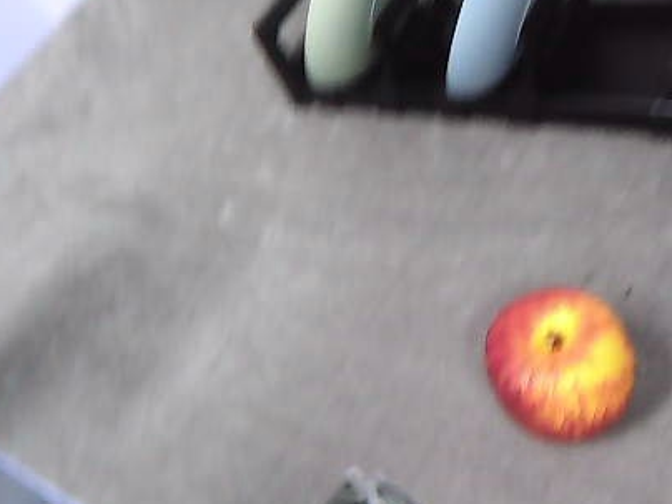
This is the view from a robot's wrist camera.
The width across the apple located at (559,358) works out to 6.6 cm.
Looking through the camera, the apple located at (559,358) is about 34.8 cm away.
